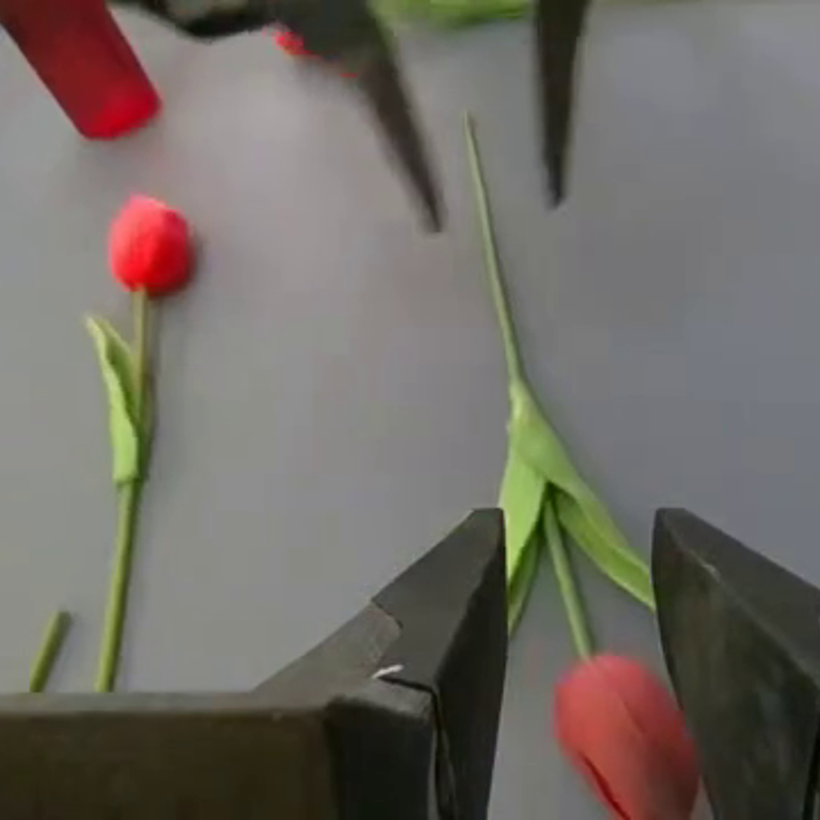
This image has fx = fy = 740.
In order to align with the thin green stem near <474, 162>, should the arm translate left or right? Left.
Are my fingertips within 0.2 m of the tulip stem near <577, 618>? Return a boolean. True
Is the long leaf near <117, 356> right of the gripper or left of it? Left.
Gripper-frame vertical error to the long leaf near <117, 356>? Down: 0.028 m.
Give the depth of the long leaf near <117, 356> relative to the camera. Around 0.315 m.
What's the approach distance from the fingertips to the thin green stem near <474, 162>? Around 0.292 m.
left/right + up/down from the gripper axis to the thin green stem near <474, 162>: Left: 0.029 m and up: 0.049 m.
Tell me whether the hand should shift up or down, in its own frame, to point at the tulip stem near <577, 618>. Down.
